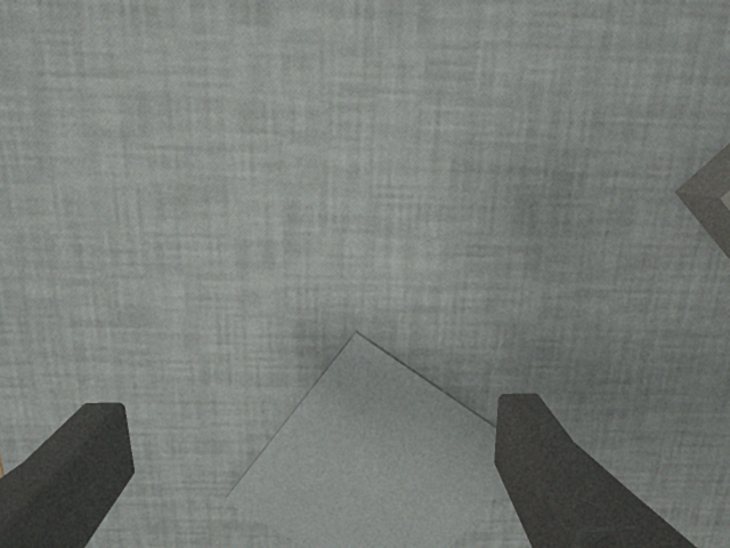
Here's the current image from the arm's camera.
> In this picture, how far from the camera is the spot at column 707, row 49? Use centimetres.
It's about 19.1 cm away.
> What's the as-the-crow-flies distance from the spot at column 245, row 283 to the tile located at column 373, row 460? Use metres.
Looks like 0.103 m.
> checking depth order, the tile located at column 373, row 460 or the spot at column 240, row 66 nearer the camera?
The spot at column 240, row 66 is the nearer one.
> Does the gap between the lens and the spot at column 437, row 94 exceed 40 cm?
No
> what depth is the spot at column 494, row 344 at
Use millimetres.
Looks like 220 mm.
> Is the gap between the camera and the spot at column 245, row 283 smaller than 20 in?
Yes
